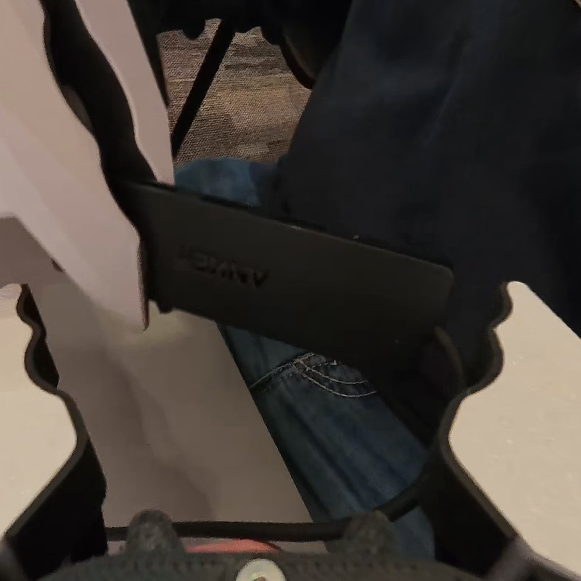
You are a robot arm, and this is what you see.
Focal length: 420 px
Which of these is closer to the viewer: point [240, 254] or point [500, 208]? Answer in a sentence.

In the comparison between point [240, 254] and point [500, 208], the closer to the camera is point [240, 254].

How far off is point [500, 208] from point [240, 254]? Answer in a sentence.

Point [240, 254] and point [500, 208] sit about 19.0 cm from each other.

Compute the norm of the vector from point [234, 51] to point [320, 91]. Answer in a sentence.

The 3D distance between point [234, 51] and point [320, 91] comes to 132.7 cm.

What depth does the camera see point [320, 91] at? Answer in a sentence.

The range from the camera to point [320, 91] is 31.1 cm.

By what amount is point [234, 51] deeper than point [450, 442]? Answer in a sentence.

The difference in camera distance, point [234, 51] minus point [450, 442], is 136.3 cm.

